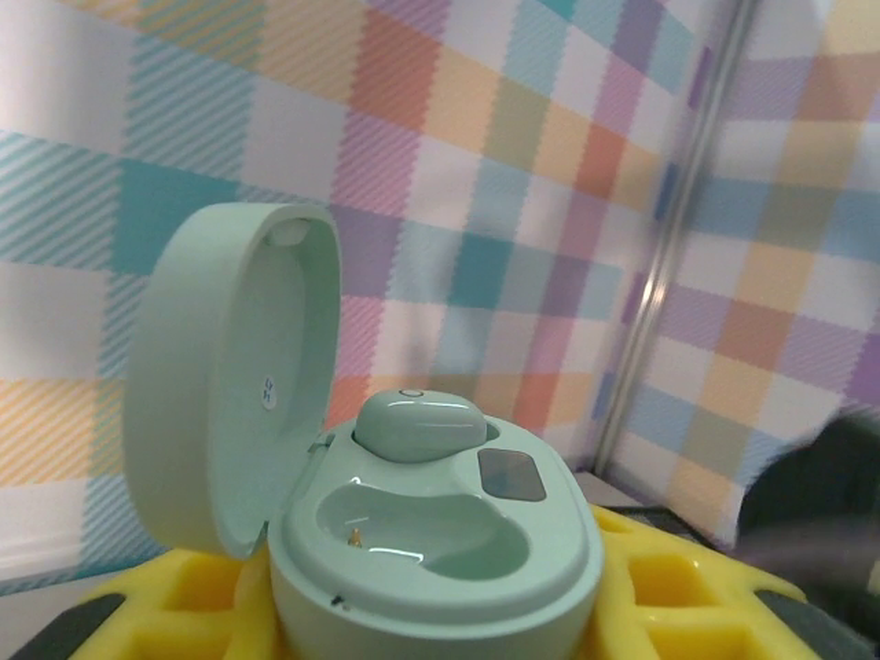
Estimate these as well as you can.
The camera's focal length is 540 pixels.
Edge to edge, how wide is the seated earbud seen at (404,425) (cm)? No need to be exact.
1
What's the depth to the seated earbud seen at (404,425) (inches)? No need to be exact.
3
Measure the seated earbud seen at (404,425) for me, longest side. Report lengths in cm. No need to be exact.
2
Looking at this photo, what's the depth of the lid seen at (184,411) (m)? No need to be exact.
0.05
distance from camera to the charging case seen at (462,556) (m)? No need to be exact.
0.06
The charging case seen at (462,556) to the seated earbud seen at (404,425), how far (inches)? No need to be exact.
1
